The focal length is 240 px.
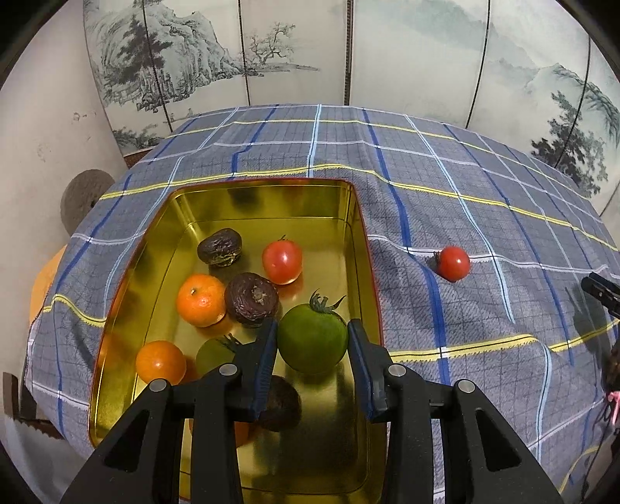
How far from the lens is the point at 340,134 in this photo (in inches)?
14.47

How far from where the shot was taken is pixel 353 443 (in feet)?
0.394

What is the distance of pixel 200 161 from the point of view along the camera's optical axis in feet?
1.009

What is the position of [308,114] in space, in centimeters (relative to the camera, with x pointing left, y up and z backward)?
(0.4, 31.2, -43.4)

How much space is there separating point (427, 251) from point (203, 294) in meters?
0.199

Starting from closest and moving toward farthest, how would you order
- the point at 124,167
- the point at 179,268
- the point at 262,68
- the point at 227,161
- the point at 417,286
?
1. the point at 417,286
2. the point at 179,268
3. the point at 227,161
4. the point at 262,68
5. the point at 124,167

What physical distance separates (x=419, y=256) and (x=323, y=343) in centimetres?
15.0

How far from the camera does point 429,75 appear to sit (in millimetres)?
570

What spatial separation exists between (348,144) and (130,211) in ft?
1.138

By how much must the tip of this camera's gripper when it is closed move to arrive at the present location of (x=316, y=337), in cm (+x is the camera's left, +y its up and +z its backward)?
(-0.3, 0.1, 2.7)

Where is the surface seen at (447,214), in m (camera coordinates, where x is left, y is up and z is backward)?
(-0.162, 0.057, -0.244)

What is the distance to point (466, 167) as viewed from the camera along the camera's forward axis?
324mm

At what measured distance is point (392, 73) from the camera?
601mm

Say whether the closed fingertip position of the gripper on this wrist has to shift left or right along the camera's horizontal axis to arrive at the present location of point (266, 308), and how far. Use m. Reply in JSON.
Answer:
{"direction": "left", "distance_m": 0.030}

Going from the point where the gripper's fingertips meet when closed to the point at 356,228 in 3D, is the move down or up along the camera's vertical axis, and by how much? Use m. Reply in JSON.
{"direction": "up", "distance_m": 0.061}

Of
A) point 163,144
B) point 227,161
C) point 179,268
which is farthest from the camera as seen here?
point 163,144

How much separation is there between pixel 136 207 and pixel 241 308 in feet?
0.835

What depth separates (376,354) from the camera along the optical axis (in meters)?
0.085

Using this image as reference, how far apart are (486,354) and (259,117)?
54.4 cm

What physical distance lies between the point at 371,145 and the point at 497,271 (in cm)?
26.6

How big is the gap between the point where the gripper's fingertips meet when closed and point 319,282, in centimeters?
6.7

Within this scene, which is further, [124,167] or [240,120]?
[124,167]

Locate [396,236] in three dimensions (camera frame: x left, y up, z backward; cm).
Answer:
(-8.5, 2.6, -22.3)

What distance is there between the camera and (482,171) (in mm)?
322

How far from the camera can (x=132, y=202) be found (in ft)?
0.897

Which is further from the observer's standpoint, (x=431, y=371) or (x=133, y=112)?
(x=133, y=112)

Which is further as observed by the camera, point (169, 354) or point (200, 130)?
point (200, 130)
